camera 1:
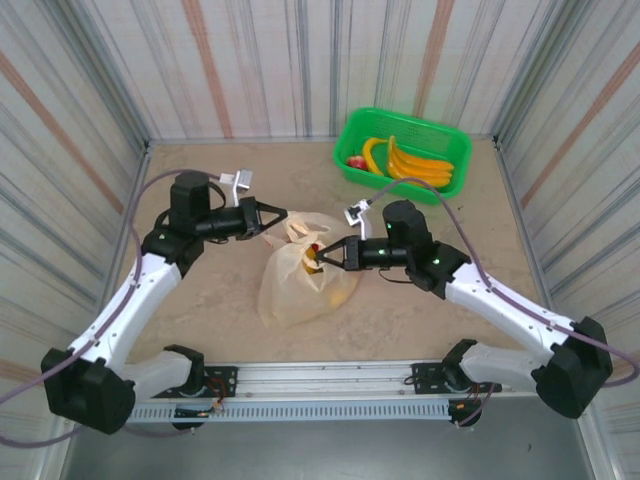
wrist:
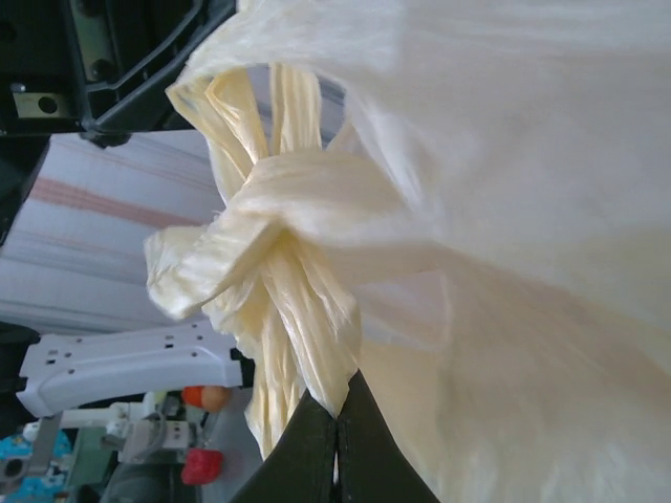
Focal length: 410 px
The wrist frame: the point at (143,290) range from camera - 0.71 metres
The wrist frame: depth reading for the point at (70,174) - 0.60 metres
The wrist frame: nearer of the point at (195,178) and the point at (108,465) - the point at (195,178)
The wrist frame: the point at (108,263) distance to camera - 0.67 metres
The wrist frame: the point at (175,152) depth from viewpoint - 0.64 metres
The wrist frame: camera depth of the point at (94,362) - 0.39 metres
